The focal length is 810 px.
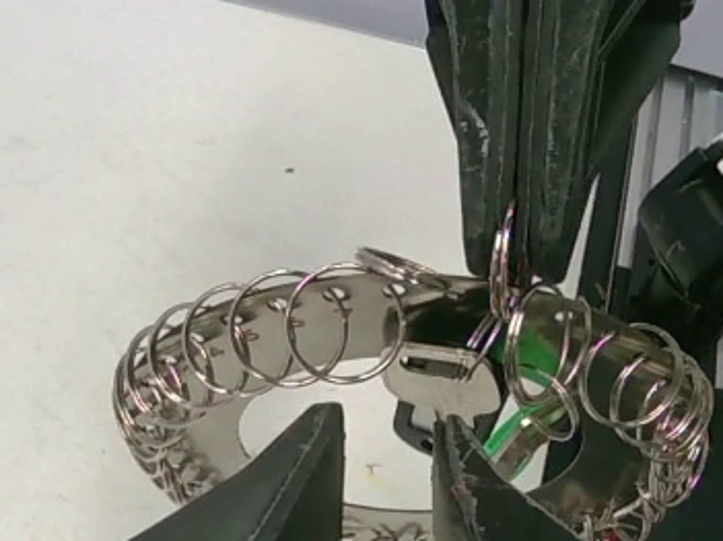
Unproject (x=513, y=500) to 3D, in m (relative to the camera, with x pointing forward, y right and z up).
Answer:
(0.096, 0.019, -0.028)

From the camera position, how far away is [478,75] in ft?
0.464

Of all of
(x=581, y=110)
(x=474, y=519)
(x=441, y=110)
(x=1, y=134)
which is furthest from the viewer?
(x=441, y=110)

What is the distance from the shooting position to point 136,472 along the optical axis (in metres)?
0.497

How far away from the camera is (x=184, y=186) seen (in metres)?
0.645

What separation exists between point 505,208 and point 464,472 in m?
0.053

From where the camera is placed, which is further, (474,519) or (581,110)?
(581,110)

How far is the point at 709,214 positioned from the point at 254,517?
1.454ft

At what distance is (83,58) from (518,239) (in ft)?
2.188

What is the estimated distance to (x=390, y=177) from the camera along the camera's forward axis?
2.178 feet

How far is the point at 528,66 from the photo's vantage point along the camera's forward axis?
0.451ft

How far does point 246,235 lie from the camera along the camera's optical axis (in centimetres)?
61.7

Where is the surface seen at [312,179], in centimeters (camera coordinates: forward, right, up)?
(65.6, -3.8, 7.1)

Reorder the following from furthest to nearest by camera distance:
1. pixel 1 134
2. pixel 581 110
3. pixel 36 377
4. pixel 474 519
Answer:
pixel 1 134 > pixel 36 377 > pixel 581 110 > pixel 474 519

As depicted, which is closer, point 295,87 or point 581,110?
point 581,110

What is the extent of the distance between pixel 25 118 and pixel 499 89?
0.620 meters

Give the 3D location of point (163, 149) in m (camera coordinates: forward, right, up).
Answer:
(0.667, -0.157, 0.096)

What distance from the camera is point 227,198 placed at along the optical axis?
0.639 m

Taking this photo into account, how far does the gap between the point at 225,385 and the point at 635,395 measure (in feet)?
0.256

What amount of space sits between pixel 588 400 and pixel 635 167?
592mm

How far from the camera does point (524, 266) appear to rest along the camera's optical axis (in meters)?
0.145

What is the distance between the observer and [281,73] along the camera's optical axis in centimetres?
73.4

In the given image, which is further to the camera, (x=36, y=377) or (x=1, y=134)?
(x=1, y=134)
